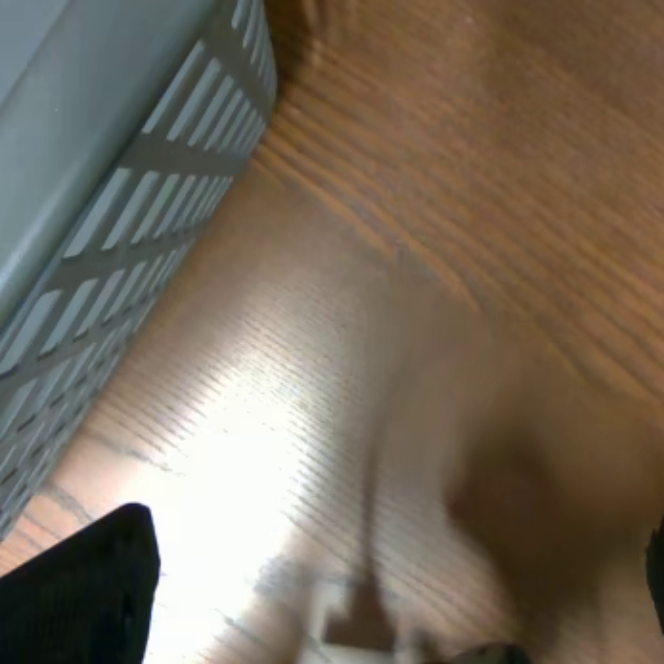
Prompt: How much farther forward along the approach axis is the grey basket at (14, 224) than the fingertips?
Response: The grey basket at (14, 224) is 35 millimeters ahead.

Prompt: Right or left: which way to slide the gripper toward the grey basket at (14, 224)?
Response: Left.

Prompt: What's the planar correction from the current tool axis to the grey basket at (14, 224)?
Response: The gripper should go 68 millimeters to the left and 39 millimeters up.

